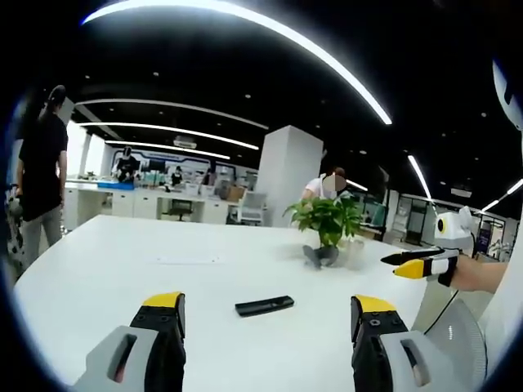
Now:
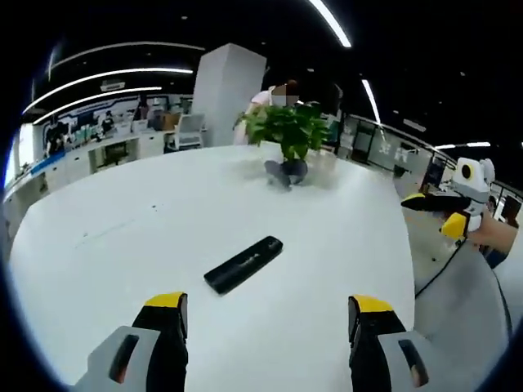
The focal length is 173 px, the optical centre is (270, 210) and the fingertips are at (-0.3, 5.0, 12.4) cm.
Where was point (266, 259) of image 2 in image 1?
[280, 307]
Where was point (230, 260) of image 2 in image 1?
[255, 302]
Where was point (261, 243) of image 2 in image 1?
[279, 298]
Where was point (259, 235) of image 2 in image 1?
[281, 295]
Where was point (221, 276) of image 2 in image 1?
[247, 308]
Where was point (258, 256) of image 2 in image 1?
[275, 305]
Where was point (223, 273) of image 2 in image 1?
[248, 306]
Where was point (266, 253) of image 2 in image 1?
[281, 304]
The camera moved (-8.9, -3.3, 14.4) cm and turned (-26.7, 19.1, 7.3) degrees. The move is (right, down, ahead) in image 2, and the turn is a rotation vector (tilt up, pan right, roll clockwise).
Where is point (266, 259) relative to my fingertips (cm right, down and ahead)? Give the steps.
Match in image 1: (280, 307)
Lens distortion: too large to triangulate
Estimated depth ≈ 28.1 cm
Right of the camera = (x − centre x) × depth / focal length = (266 − 270) × 28.1 / 173 = -0.6 cm
Down from the camera = (y − centre y) × depth / focal length = (259 − 210) × 28.1 / 173 = 8.0 cm
From the fingertips = (right, down, depth) − fingertips = (-0.6, 8.0, 28.1) − (-0.3, 5.0, 12.4) = (-0.3, 3.0, 15.7) cm
Is that point where the fingertips would close? no
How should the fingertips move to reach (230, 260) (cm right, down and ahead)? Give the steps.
Match in image 1: (255, 302)
Lens distortion: too large to triangulate
Estimated depth ≈ 26.1 cm
Right of the camera ≈ -6.3 cm
Down from the camera ≈ 8.0 cm
From the fingertips = (right, down, depth) − fingertips = (-6.3, 8.0, 26.1) − (-0.3, 5.0, 12.4) = (-6.0, 3.0, 13.7) cm
Is that point where the fingertips would close? no
